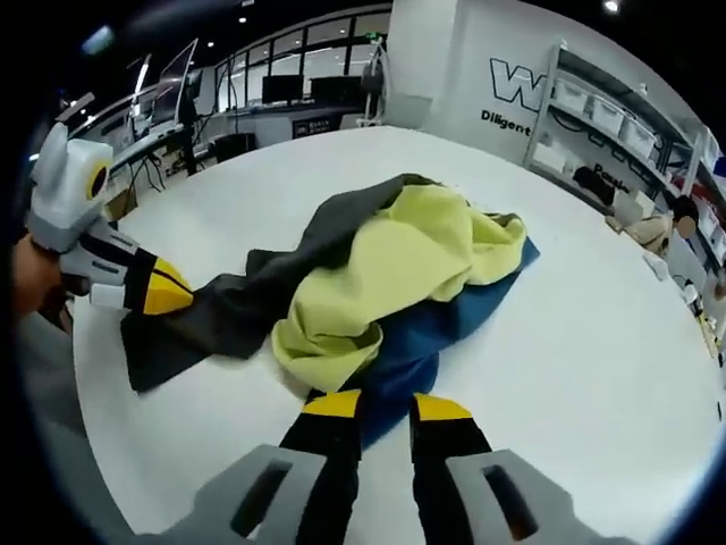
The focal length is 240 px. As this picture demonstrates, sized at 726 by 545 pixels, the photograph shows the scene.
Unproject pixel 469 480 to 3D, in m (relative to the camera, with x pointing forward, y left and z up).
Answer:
(0.043, -0.024, -0.051)

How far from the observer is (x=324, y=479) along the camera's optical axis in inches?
1.81

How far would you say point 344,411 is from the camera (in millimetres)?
82

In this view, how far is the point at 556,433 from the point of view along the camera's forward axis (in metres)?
0.112

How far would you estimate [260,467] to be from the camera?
0.148ft

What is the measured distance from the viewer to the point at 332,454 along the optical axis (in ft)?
0.192

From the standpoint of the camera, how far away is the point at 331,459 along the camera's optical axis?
0.183 ft

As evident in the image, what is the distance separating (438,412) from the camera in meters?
0.081

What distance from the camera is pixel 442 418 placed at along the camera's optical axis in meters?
0.077

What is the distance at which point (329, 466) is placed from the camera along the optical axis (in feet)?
0.173
